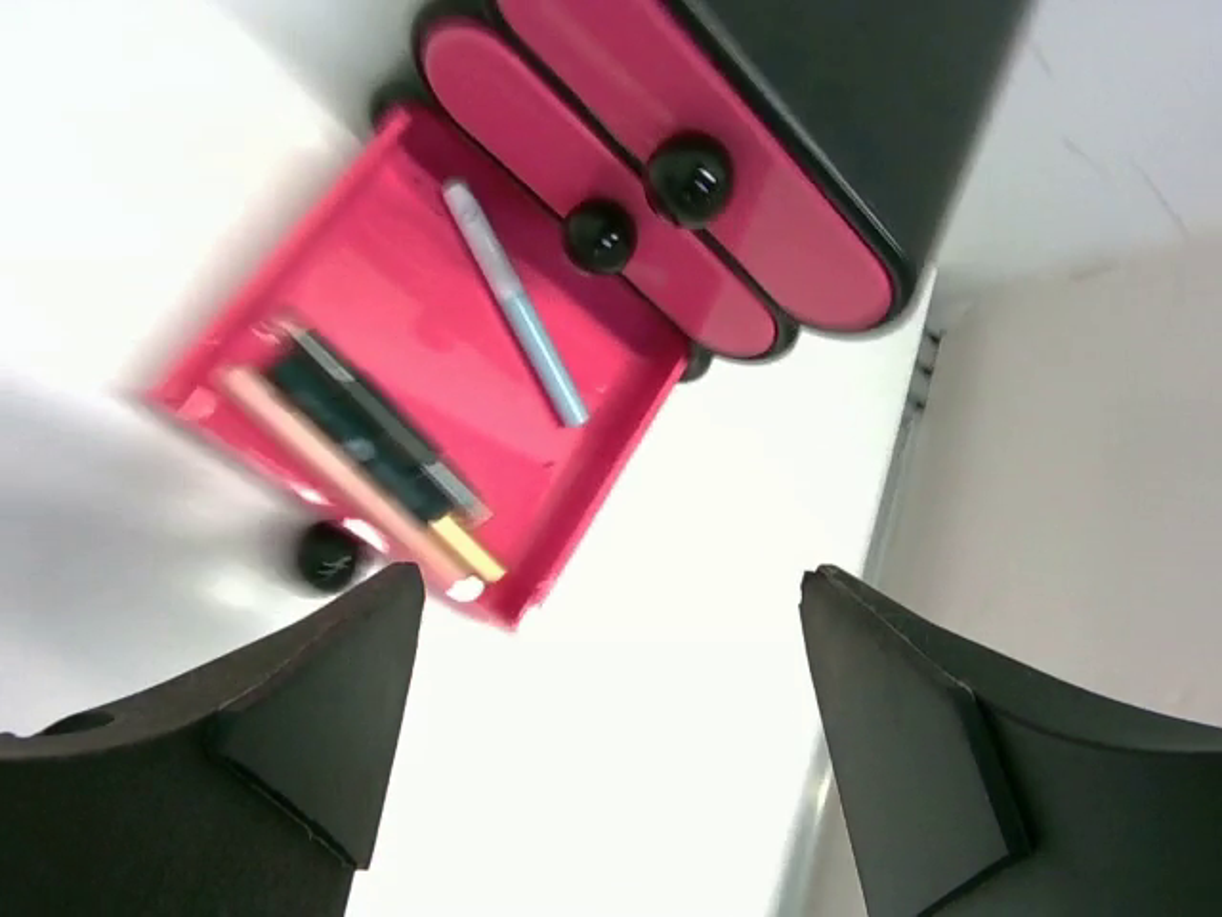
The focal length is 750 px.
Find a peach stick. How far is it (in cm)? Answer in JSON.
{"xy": [344, 478], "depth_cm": 30.8}
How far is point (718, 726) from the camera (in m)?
0.431
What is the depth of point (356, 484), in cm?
31.1
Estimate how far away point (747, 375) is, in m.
0.464
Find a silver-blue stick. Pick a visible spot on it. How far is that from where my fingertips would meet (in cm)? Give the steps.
Where the fingertips would meet: pixel (610, 577), depth ≈ 14.9 cm
Silver-blue stick: pixel (516, 302), depth ≈ 36.0 cm
Ahead = object depth − fingertip depth = 36.0 − 14.9 = 21.1 cm
Right of the fingertips ≈ -4.9 cm
Down from the fingertips ≈ -10.1 cm
Total distance = √(ahead² + right² + down²) = √(21.1² + (-4.9)² + (-10.1)²) = 23.9 cm
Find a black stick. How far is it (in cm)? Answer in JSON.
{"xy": [363, 432], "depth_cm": 31.6}
